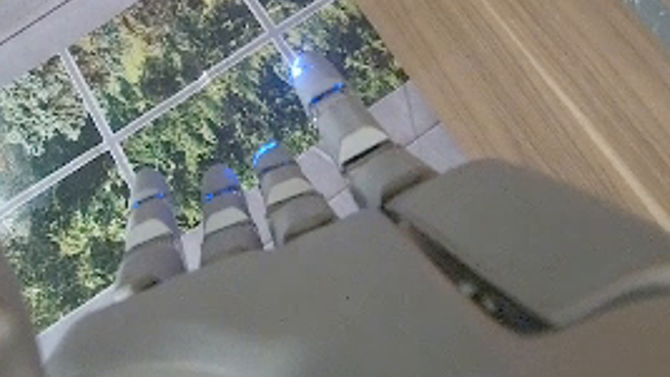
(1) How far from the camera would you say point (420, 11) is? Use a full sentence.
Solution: From where the picture was taken, point (420, 11) is about 49.6 centimetres away.
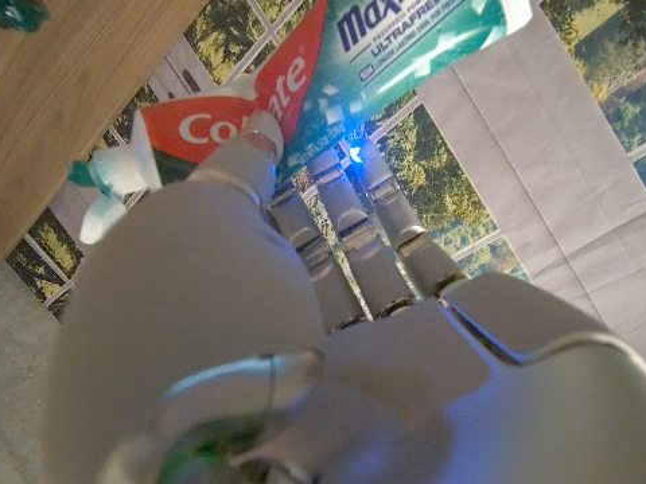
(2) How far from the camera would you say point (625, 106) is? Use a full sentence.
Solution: From where the picture was taken, point (625, 106) is about 31.8 centimetres away.
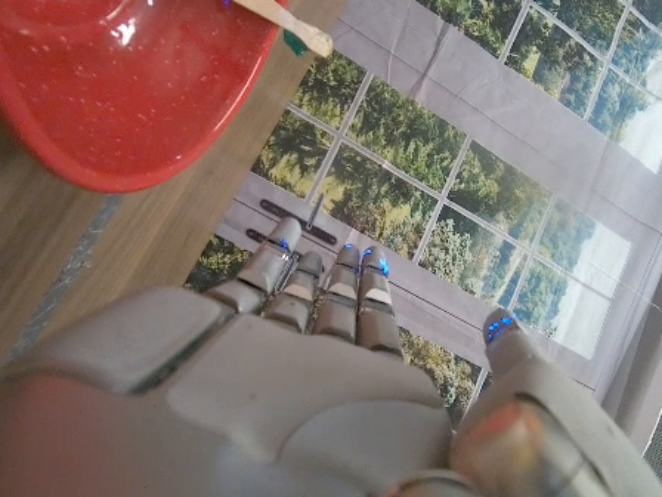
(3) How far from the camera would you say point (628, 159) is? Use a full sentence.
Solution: From where the picture was taken, point (628, 159) is about 57.4 centimetres away.
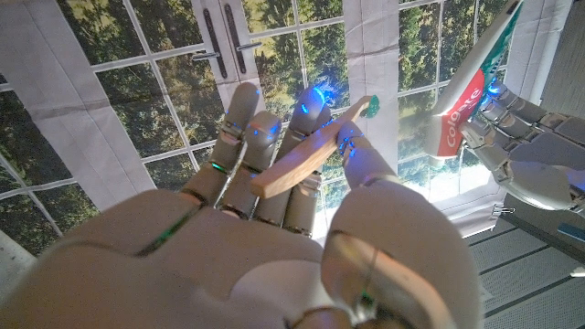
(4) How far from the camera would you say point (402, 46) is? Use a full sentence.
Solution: From where the picture was taken, point (402, 46) is about 54.9 centimetres away.
